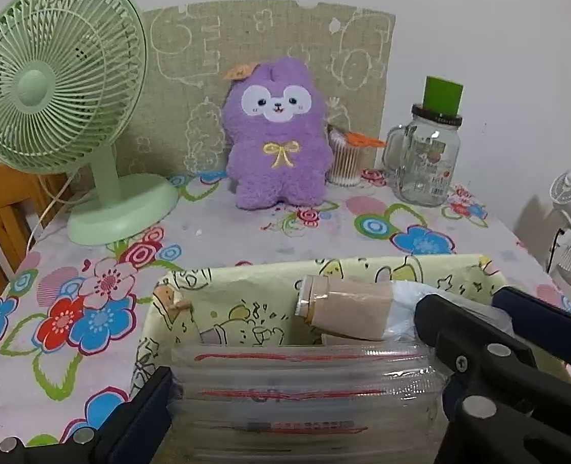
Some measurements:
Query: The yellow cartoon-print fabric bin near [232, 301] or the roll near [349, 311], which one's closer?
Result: the roll
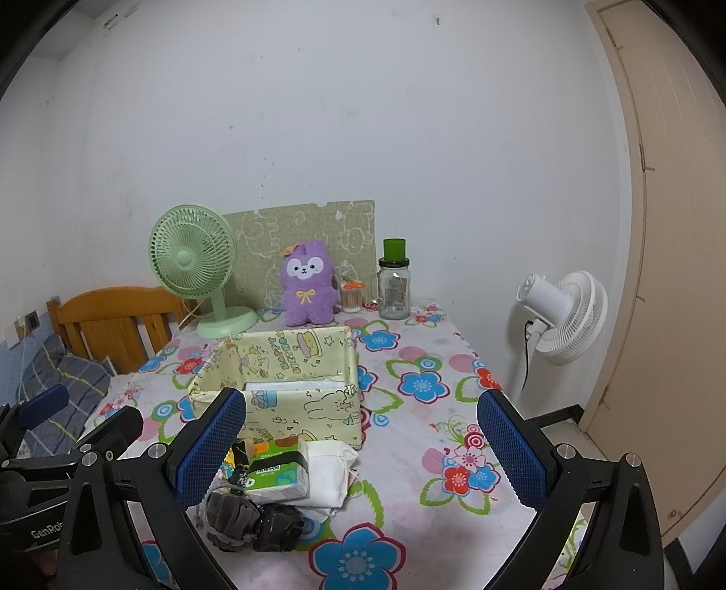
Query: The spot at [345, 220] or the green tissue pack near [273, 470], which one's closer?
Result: the green tissue pack near [273, 470]
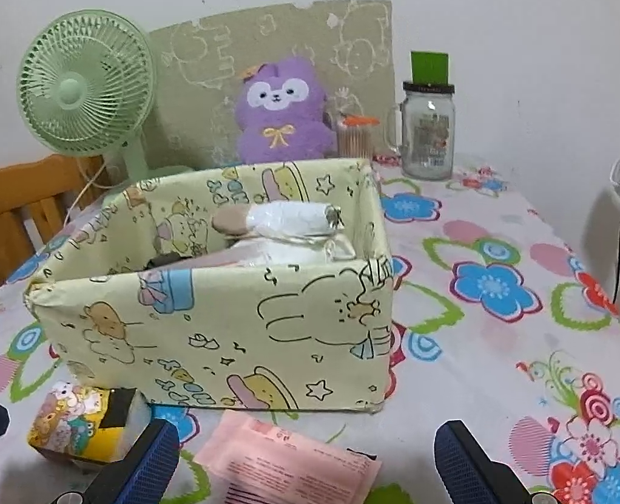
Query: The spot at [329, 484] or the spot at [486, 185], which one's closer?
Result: the spot at [329, 484]
